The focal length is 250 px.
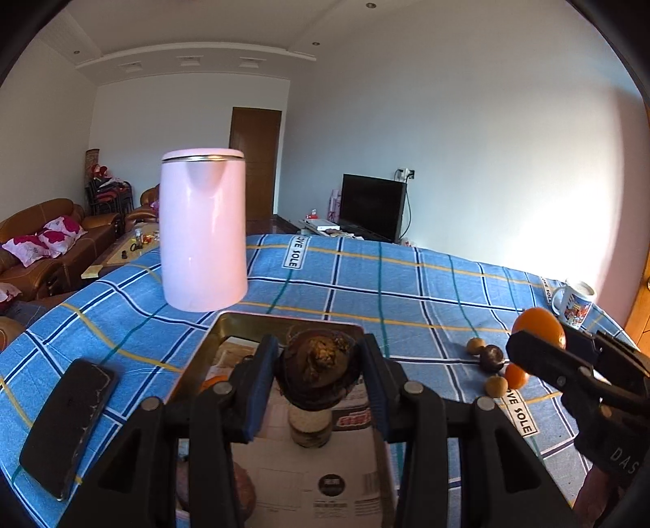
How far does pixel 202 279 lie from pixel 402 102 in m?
2.053

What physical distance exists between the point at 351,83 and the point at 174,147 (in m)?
2.859

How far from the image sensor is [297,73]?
313.3 centimetres

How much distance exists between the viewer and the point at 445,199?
141.8 centimetres

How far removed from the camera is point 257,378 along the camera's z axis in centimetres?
8.5

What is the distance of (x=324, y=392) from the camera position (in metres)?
0.099

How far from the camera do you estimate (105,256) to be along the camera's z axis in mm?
1199

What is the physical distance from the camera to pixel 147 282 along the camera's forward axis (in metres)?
0.326

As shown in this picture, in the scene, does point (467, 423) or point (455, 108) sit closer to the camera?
point (467, 423)

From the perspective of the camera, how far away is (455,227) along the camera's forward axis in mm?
1383

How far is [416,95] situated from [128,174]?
4086 mm

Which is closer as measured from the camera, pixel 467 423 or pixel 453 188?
pixel 467 423

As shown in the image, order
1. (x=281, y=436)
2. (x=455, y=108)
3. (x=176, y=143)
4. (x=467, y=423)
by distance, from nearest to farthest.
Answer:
(x=467, y=423)
(x=281, y=436)
(x=455, y=108)
(x=176, y=143)

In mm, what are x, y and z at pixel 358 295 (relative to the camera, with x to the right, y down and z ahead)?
(66, 28, 400)

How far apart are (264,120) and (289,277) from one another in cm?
433.3

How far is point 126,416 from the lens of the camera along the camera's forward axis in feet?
0.462

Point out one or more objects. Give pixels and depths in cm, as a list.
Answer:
- metal tray [226, 325]: 25.0 cm
- dark brown fruit [319, 366]: 9.9 cm
- desk [406, 284]: 42.3 cm

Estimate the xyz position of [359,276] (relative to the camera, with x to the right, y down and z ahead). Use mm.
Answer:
(72, -2, 431)
